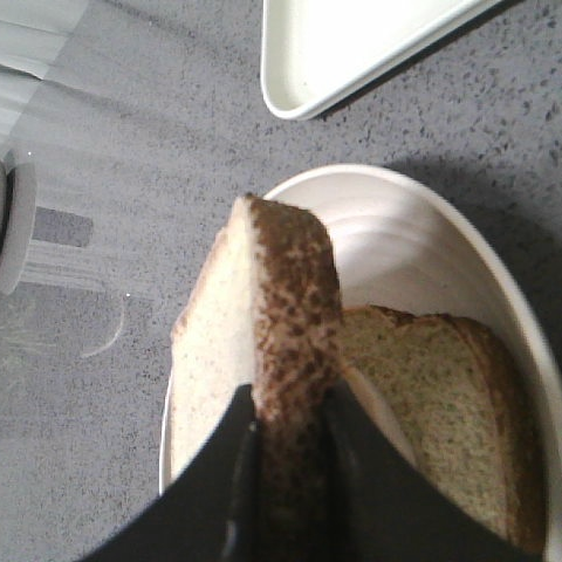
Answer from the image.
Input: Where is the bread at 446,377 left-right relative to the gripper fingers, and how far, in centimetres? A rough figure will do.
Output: 4 cm right.
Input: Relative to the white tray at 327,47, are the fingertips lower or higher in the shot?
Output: The fingertips are lower in the shot.
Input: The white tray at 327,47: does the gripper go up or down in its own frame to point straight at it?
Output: Move up.
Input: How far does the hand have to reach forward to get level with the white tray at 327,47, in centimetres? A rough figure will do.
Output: I'd say 18 cm.
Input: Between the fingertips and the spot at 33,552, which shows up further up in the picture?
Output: The fingertips are further up in the picture.
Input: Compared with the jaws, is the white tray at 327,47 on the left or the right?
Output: My answer: right.
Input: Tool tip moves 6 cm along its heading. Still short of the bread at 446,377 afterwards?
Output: no
